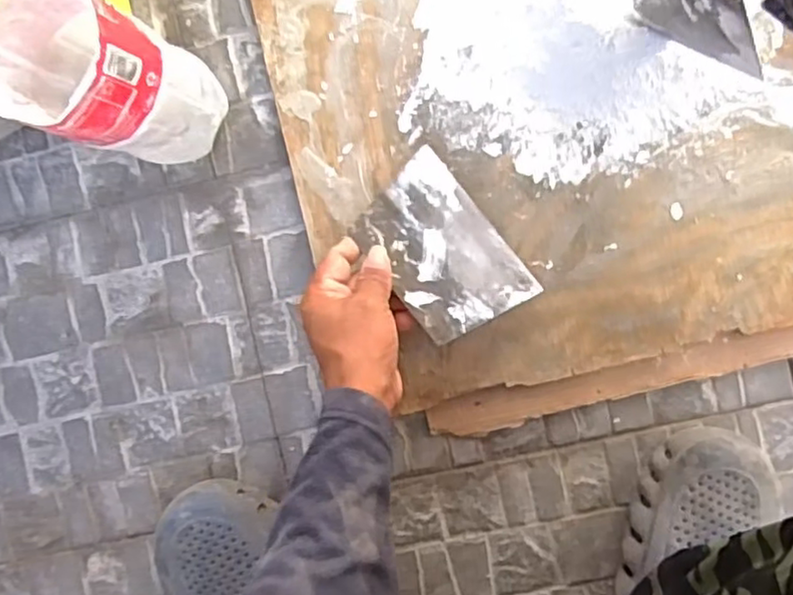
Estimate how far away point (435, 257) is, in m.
0.530
